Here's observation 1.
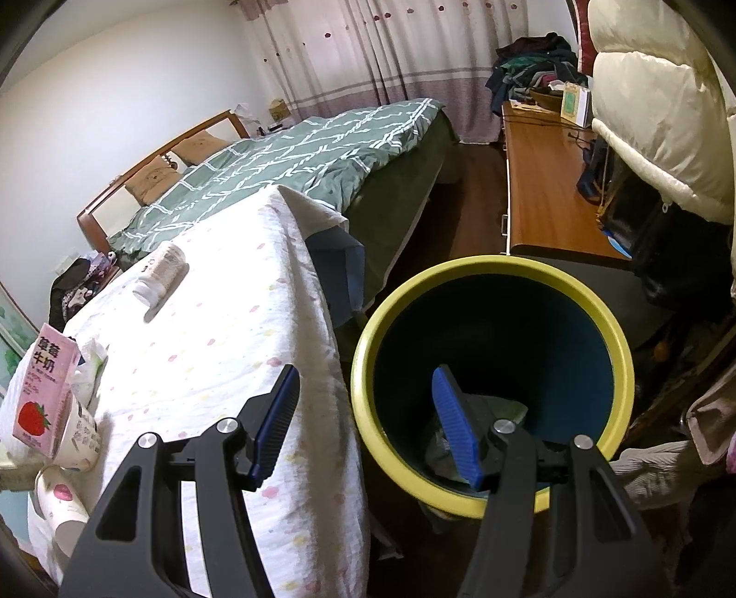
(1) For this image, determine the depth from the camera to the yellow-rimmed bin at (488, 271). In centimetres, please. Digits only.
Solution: 26.5
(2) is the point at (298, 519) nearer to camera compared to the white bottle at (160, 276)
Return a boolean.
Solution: true
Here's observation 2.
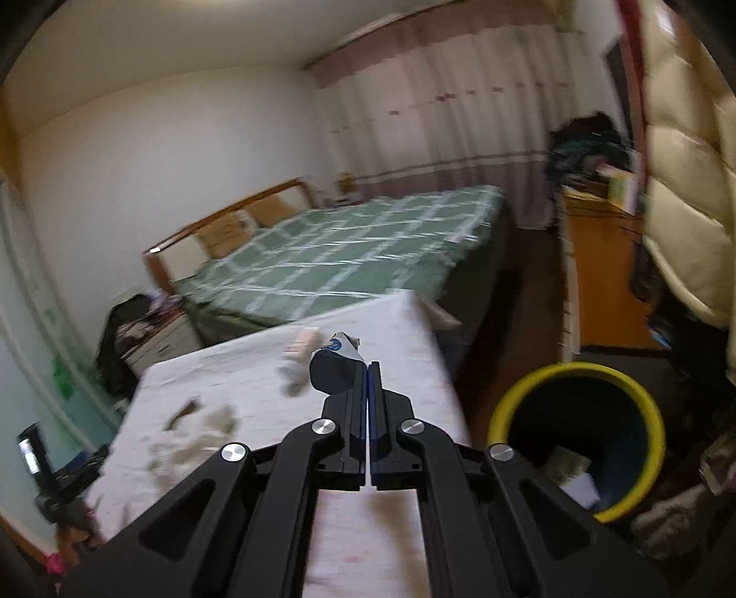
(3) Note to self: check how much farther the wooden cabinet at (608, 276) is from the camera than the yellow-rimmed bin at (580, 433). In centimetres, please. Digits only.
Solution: 30.7
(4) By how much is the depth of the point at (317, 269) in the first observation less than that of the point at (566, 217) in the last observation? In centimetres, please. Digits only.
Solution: 56.9
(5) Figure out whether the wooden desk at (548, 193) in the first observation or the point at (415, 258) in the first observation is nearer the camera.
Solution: wooden desk at (548, 193) in the first observation
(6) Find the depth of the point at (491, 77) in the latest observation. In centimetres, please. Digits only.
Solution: 186.4
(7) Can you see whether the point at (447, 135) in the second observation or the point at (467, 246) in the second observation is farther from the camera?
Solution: point at (447, 135) in the second observation
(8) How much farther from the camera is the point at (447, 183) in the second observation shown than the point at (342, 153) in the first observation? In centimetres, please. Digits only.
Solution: 173.6
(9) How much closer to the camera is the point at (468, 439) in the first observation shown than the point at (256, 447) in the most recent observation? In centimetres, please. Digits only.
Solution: 23.1
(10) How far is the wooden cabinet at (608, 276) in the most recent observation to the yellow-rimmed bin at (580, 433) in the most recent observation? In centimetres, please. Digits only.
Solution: 56.7
